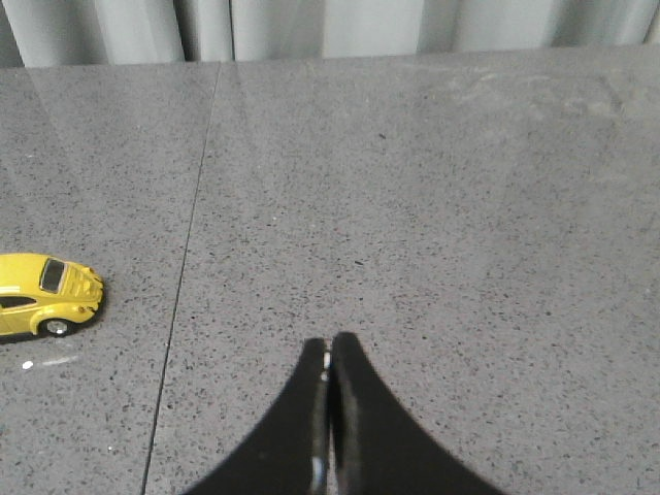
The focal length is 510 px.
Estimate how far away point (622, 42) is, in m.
0.66
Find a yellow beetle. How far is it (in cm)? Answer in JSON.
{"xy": [48, 294], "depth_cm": 30.1}
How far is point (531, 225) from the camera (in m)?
0.39
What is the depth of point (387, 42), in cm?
63.9
